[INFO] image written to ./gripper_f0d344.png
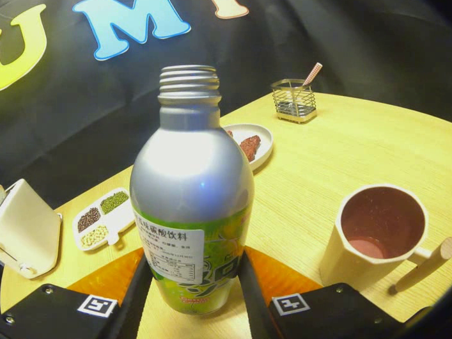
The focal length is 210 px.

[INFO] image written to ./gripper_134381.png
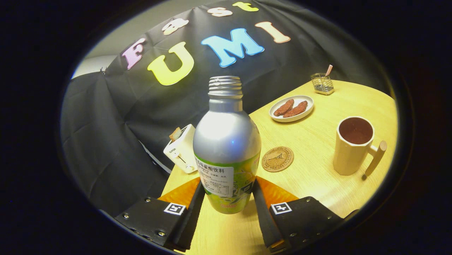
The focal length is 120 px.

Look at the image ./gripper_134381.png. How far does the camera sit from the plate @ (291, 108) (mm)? That's 472 millimetres.
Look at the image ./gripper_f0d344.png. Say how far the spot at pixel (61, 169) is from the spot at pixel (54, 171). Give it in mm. ~28 millimetres
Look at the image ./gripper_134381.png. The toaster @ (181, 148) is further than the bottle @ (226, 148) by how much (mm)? Roughly 314 millimetres.
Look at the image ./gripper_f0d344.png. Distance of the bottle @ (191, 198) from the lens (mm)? Estimated at 80 millimetres.
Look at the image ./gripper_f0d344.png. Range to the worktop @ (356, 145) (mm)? Close to 356 millimetres.
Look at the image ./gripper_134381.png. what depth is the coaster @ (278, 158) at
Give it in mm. Close to 301 millimetres.
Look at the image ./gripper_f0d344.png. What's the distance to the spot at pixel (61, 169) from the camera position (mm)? The depth is 471 millimetres.
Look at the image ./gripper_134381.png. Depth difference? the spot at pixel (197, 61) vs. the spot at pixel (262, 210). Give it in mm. Looks like 478 millimetres.
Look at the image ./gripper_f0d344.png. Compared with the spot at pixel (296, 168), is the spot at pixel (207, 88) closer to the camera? yes
